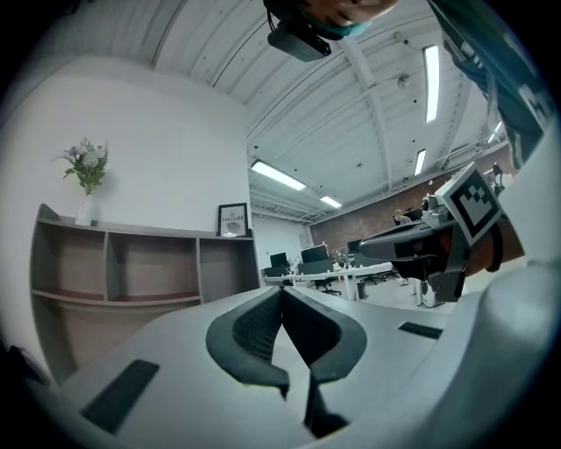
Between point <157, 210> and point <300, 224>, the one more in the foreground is point <157, 210>.
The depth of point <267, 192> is 3.2 meters.
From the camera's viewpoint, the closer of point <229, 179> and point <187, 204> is point <187, 204>.
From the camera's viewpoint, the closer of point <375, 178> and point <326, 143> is point <326, 143>.
